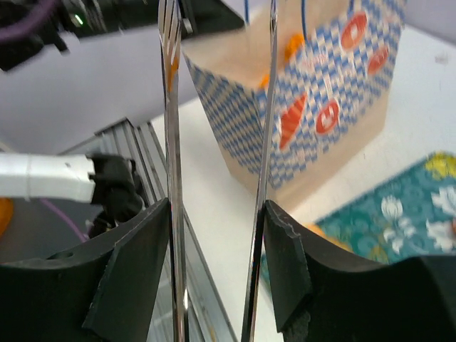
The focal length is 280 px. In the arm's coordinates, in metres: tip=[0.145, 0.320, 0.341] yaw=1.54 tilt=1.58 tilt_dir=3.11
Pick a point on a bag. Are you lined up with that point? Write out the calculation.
Bag: pixel (333, 85)
Where the gripper would land if lowered straight down: (278, 328)
Gap right in the picture: about 0.118 m
Gap up in the picture: about 0.237 m
Picture right, in the arm's axes = (cos(yaw), sin(yaw)) = (cos(1.54), sin(1.54)) = (0.031, 1.000)
Picture up, in the arm's axes = (-sin(yaw), cos(yaw)) = (-1.000, 0.031)
Move = gap right * picture right + gap up * picture up = 0.118 * (0.031, 1.000) + 0.237 * (-1.000, 0.031) = (-0.233, 0.125) m
Goal = tip + move = (0.145, 0.320) + (-0.233, 0.125) = (-0.088, 0.445) m
Length of the move = sqrt((-0.233)^2 + 0.125^2) = 0.264 m
Lined up (within 0.02 m)? 0.264 >= 0.02, so no
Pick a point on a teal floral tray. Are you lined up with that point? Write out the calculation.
Teal floral tray: pixel (400, 221)
Where the gripper would land if lowered straight down: (278, 328)
Gap right in the picture: about 0.204 m
Gap up in the picture: about 0.139 m
Picture right, in the arm's axes = (cos(yaw), sin(yaw)) = (cos(1.54), sin(1.54)) = (0.031, 1.000)
Picture up, in the arm's axes = (-sin(yaw), cos(yaw)) = (-1.000, 0.031)
Move = gap right * picture right + gap up * picture up = 0.204 * (0.031, 1.000) + 0.139 * (-1.000, 0.031) = (-0.133, 0.208) m
Goal = tip + move = (0.145, 0.320) + (-0.133, 0.208) = (0.012, 0.528) m
Length of the move = sqrt((-0.133)^2 + 0.208^2) = 0.247 m
Lined up (within 0.02 m)? 0.247 >= 0.02, so no
